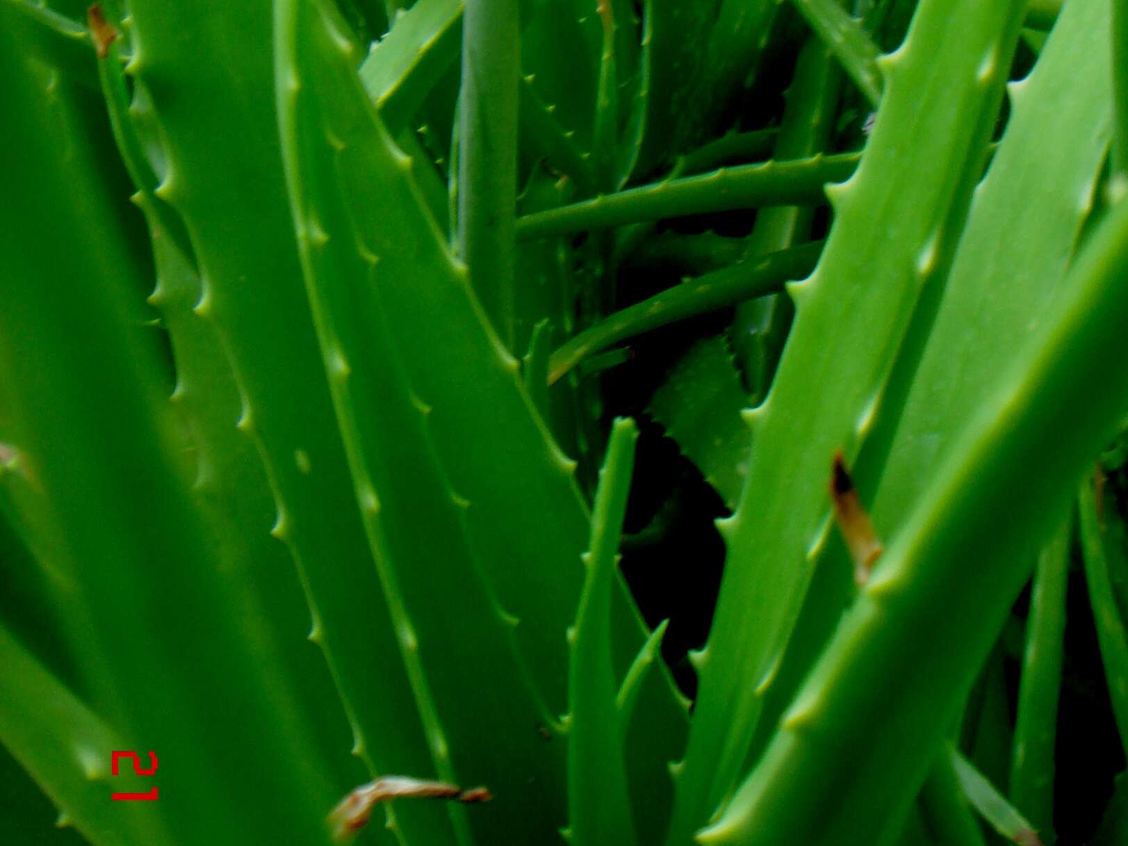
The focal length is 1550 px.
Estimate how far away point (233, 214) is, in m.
0.521
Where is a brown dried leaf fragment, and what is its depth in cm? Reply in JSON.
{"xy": [386, 792], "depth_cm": 43.1}
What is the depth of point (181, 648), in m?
0.314
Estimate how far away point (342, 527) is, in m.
0.545
